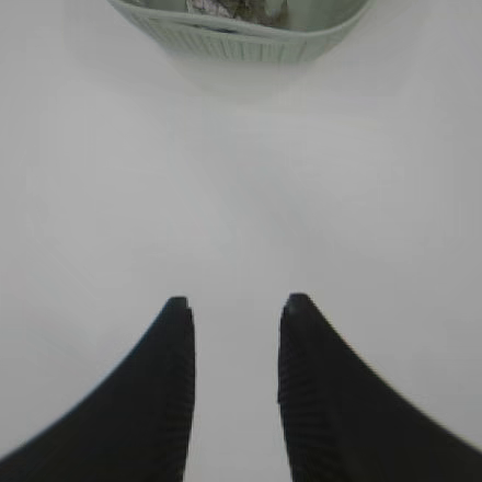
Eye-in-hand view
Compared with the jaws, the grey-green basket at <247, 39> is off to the right.
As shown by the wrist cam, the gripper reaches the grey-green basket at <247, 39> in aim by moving up.
